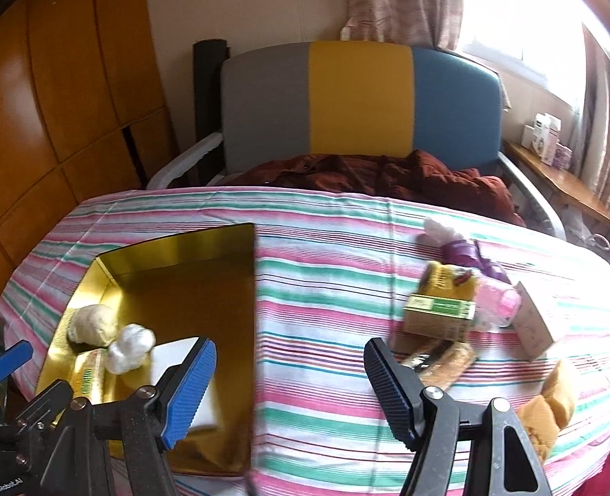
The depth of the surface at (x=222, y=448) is 16 centimeters.
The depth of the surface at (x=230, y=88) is 87 centimeters.
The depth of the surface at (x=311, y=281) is 31 centimeters.
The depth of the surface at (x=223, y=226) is 31 centimeters.
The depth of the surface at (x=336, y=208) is 43 centimeters.
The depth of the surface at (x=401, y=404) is 6 centimeters.
